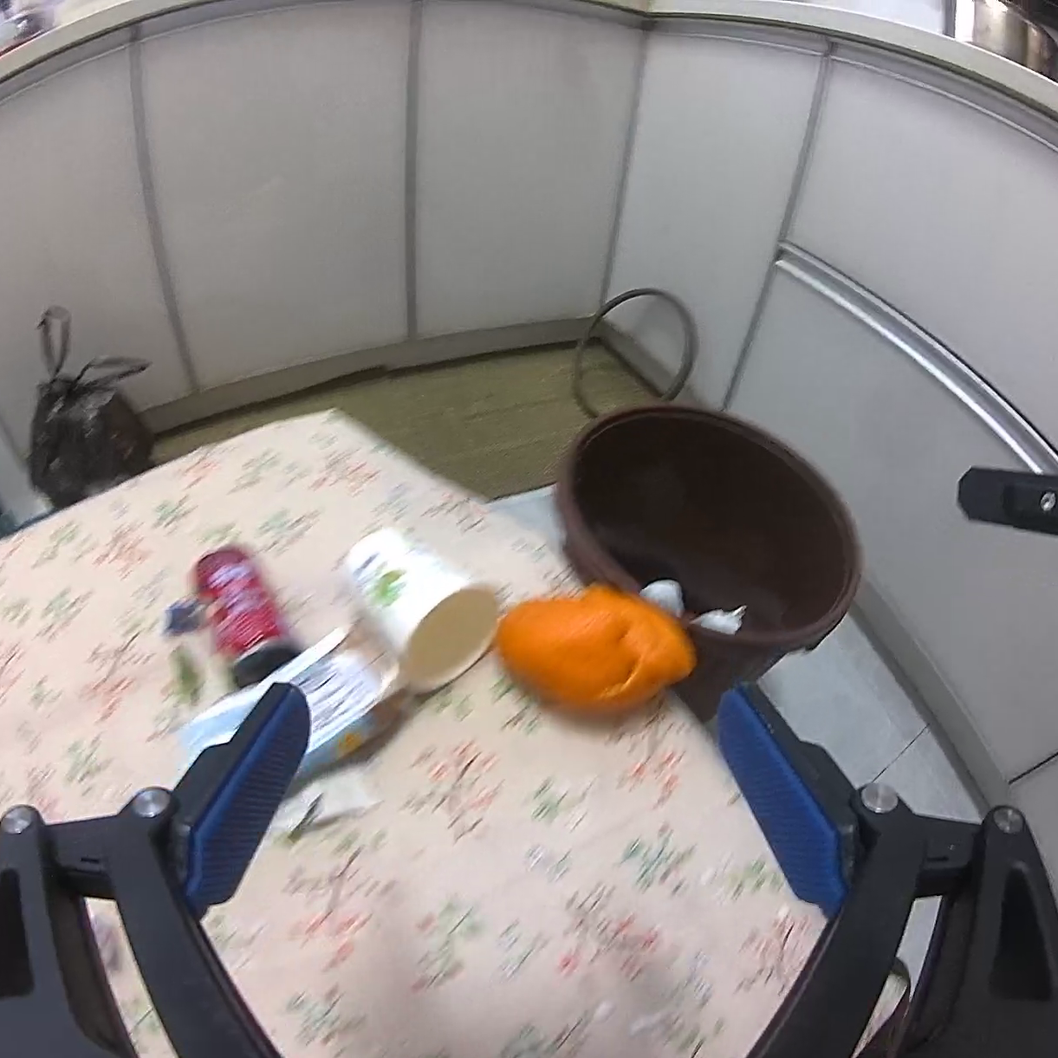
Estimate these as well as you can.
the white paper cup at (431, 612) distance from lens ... 10 inches
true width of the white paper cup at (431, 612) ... 2 inches
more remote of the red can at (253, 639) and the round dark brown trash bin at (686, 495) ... the round dark brown trash bin
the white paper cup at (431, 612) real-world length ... 4 inches
